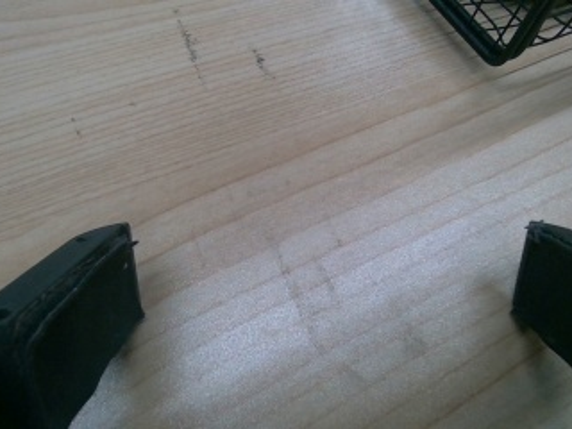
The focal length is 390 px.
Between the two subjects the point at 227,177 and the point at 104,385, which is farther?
the point at 227,177

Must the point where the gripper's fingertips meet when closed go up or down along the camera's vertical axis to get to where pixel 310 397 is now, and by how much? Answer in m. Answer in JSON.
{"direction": "down", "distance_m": 0.034}

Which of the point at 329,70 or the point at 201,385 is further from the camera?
the point at 329,70

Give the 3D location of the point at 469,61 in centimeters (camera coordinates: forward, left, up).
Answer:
(13.4, -6.4, 5.3)

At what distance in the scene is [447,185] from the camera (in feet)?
0.37

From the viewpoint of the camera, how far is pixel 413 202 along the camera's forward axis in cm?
10.9

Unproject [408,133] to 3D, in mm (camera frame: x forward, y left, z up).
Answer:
(120, -38, 25)

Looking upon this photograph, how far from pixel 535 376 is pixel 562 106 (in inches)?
3.42

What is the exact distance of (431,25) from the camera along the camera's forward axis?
142mm

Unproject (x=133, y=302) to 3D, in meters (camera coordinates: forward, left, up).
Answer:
(0.085, 0.033, -0.019)

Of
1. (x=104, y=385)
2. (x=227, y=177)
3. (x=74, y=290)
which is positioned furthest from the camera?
(x=227, y=177)

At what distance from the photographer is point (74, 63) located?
13.5cm

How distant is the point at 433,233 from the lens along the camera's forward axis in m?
0.10

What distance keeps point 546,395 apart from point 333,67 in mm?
111

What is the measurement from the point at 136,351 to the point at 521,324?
9.3cm

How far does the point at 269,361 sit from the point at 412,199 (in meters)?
0.06

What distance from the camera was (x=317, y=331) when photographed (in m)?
0.09

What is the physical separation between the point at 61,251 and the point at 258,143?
0.07 m

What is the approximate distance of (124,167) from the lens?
115 millimetres

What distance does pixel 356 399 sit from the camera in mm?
87

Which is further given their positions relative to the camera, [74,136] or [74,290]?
[74,136]

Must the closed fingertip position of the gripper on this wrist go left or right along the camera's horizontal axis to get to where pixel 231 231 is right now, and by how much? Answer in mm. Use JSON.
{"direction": "left", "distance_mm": 24}

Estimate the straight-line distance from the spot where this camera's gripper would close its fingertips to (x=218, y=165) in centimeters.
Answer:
3.7

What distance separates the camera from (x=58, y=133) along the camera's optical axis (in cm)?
12.1

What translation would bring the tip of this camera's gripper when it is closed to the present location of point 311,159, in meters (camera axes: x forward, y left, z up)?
(0.003, 0.001, 0.024)

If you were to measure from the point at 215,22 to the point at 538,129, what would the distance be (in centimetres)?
11.7

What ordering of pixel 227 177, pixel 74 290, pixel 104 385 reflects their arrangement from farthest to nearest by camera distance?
pixel 227 177
pixel 104 385
pixel 74 290
